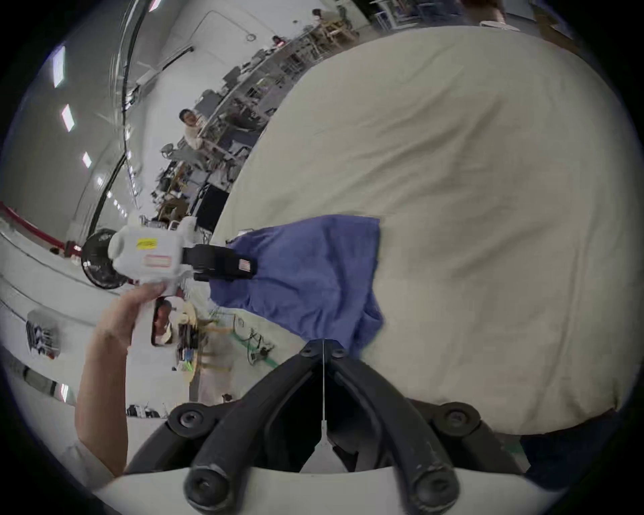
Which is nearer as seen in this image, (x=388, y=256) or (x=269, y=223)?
(x=388, y=256)

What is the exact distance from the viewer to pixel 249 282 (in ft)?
1.006

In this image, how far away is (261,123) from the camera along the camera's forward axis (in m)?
2.046

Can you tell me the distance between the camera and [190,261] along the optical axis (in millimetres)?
213

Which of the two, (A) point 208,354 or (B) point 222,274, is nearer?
(B) point 222,274

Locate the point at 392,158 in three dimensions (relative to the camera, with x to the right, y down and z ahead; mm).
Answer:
(121, -170, 283)

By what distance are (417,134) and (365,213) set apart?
184 mm

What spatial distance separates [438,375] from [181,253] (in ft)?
1.144

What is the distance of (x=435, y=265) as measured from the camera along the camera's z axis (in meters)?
0.205

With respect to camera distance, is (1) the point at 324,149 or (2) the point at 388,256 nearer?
(2) the point at 388,256

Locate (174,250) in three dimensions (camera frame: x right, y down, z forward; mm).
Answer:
(-191, -9, 200)

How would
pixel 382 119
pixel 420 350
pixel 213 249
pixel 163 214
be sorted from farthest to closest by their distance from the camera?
pixel 163 214 → pixel 382 119 → pixel 213 249 → pixel 420 350

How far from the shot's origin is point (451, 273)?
190 mm

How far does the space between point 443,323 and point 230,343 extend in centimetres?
141.1

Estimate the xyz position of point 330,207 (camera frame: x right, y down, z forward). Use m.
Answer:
(0.015, -0.090, 0.334)

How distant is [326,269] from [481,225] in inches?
8.39

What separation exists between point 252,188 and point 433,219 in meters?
0.545

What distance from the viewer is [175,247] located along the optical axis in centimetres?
20.1

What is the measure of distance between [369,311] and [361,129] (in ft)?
1.220

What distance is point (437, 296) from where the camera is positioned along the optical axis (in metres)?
0.193

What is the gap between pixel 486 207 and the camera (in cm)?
17.7

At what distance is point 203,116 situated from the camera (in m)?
1.275

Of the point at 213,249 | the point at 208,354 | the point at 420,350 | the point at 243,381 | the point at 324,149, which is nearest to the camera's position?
the point at 420,350
